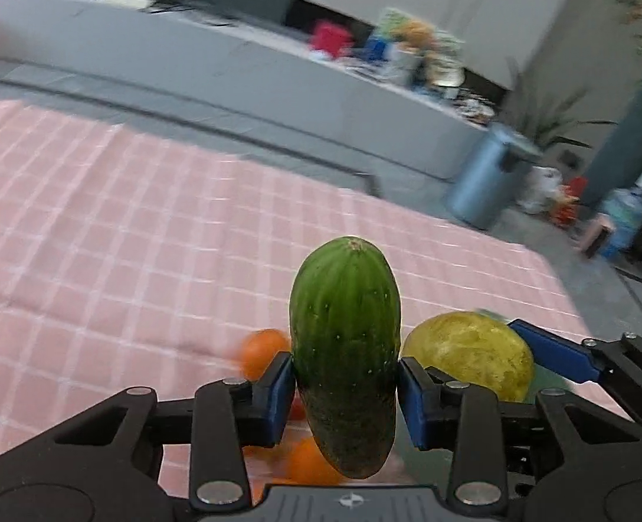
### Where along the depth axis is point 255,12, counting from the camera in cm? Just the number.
163

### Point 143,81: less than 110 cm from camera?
no

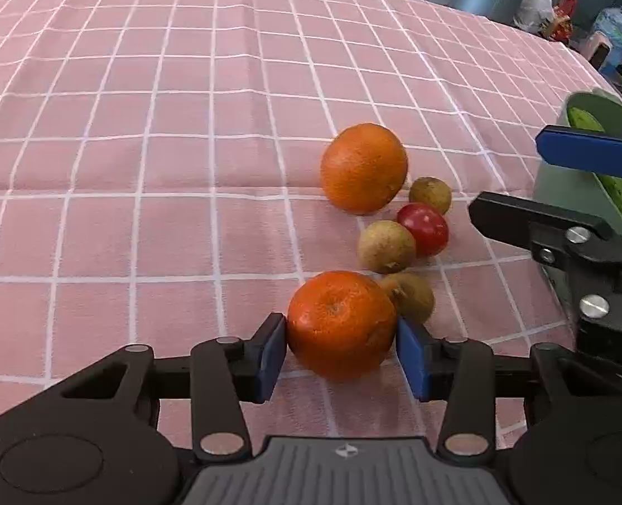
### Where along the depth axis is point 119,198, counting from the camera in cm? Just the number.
19

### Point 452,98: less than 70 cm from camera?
yes

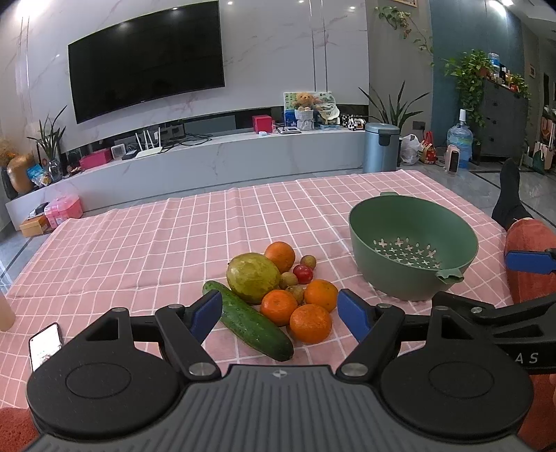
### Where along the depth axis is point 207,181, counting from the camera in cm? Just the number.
174

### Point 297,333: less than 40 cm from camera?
yes

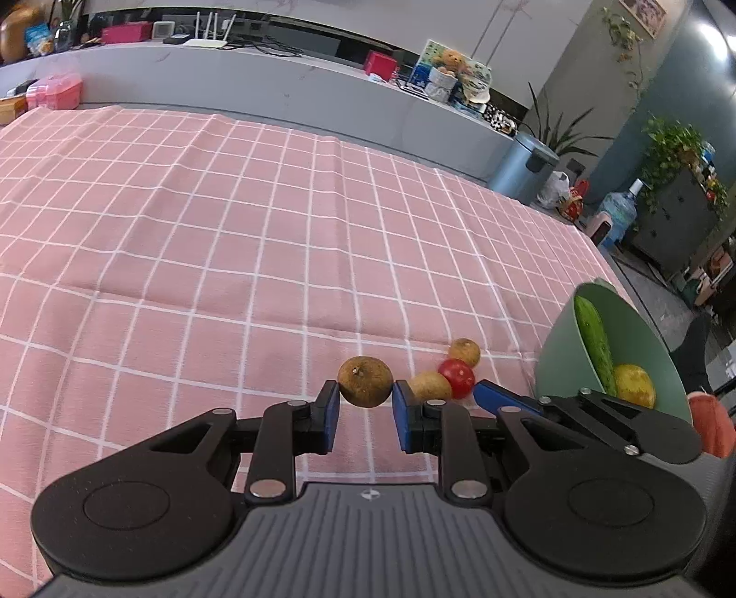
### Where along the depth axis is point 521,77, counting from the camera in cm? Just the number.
147

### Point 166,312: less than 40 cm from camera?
yes

